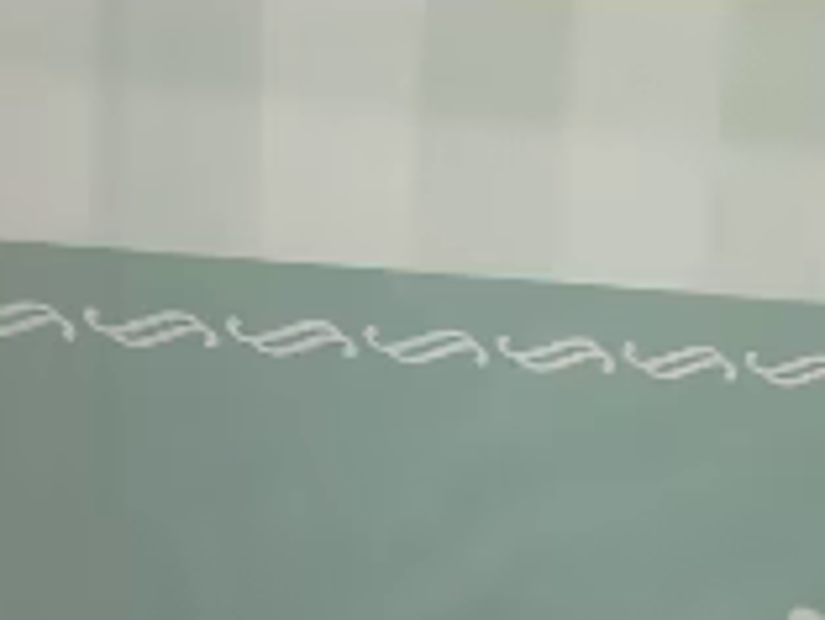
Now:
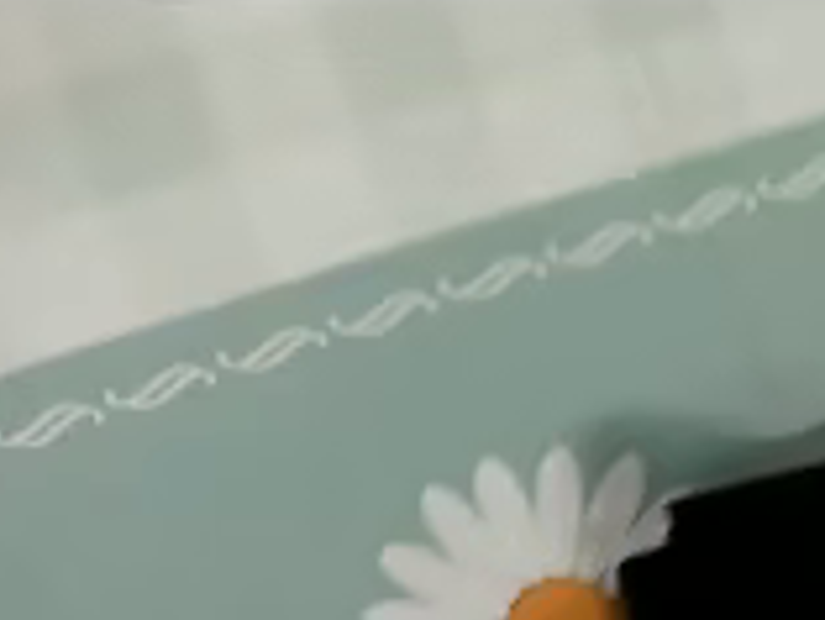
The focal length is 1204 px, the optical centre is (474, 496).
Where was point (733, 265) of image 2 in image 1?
out of view
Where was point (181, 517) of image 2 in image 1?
[567, 501]
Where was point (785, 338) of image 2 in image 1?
out of view
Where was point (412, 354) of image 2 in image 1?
out of view
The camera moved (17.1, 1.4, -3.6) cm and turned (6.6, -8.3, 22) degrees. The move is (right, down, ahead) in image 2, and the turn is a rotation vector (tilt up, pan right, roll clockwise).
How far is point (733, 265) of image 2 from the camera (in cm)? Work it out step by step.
Same point in image 1: out of view, so can't triangulate
Depth ≈ 39.0 cm
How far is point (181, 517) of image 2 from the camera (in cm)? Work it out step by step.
Same point in image 1: (567, 501)
Lens distortion: small
Corrected for the turn = (567, 501) rotated by (-6.6, 8.3, -22) degrees = (764, 569)
Parallax in x = 764 − 181 = 583 px
Pixels from centre = 764 − 474 = 290 px
Depth = (focal length × move right − pixels from centre × move ahead) ÷ parallax = (1204 × 17.1 − 290 × (-3.6)) ÷ 583 = (20588.4 − (-1044)) ÷ 583 = 21632.4 ÷ 583 = 37.1 cm
